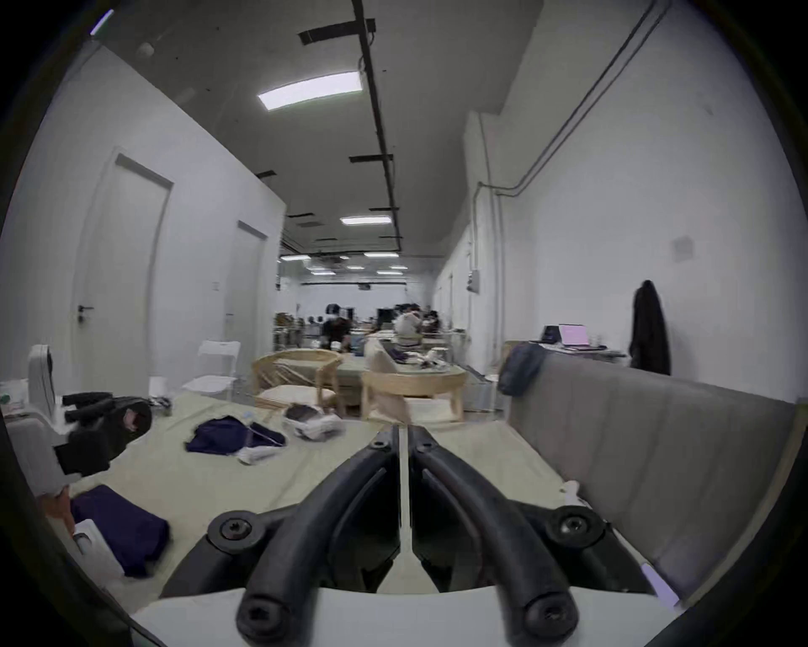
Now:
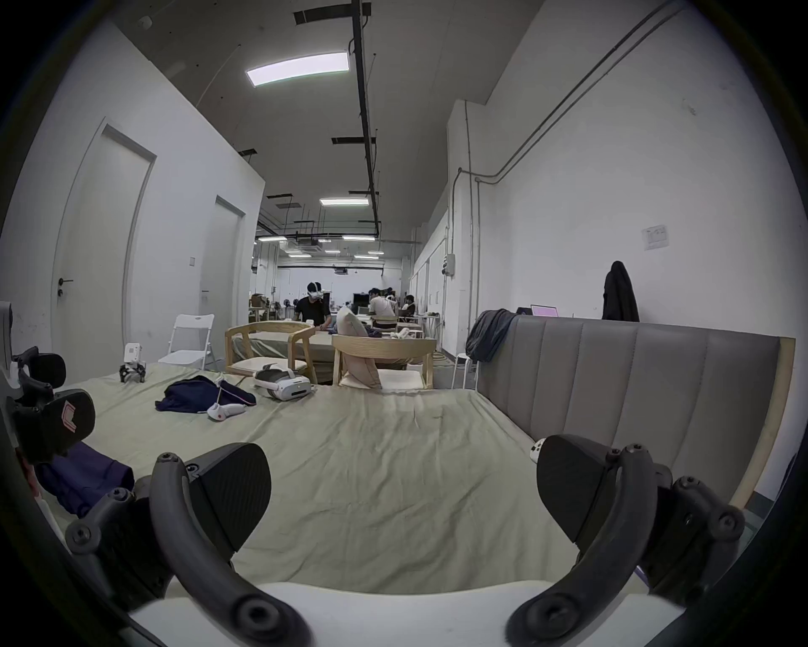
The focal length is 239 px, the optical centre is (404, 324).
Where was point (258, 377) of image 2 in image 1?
[287, 415]
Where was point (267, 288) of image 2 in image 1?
[291, 306]
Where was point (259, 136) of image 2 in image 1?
[277, 158]
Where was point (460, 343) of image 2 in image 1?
[488, 362]
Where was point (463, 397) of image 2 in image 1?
[494, 431]
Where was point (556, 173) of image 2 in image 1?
[577, 184]
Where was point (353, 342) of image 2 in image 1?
[382, 379]
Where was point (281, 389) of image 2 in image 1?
[312, 428]
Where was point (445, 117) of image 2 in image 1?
[460, 130]
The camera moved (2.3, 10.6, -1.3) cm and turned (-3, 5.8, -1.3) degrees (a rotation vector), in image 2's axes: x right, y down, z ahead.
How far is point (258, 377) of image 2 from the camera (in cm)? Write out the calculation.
In image 1: (287, 415)
Lens distortion: too large to triangulate
Estimated depth ≈ 90.5 cm
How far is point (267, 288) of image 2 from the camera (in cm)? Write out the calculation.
In image 1: (291, 306)
Lens distortion: too large to triangulate
Estimated depth ≈ 666.2 cm
